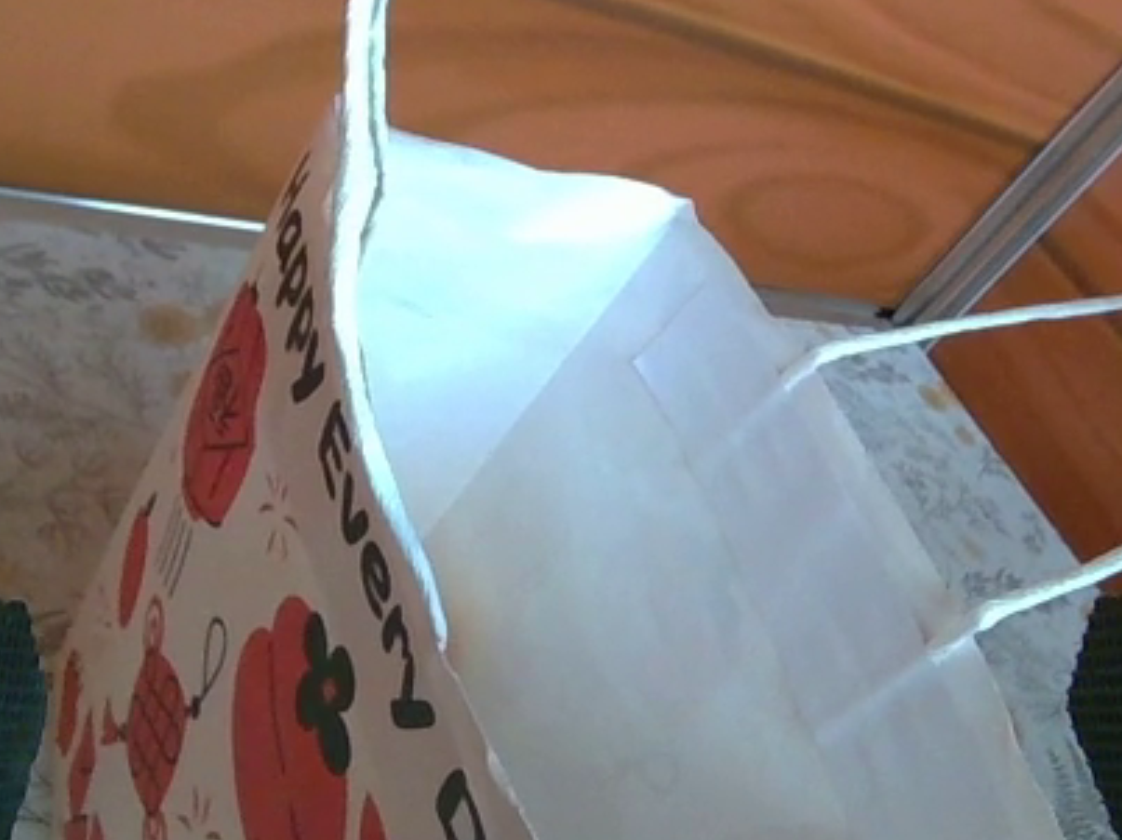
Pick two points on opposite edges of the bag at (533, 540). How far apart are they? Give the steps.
Physical span ≈ 21.0 cm
Edges: (185, 397), (1013, 739)
Apparent span = √((1013 − 185)² + (739 − 397)²) = 896 px
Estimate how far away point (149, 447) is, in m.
0.484
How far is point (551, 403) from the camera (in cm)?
34.6
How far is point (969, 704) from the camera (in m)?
0.225
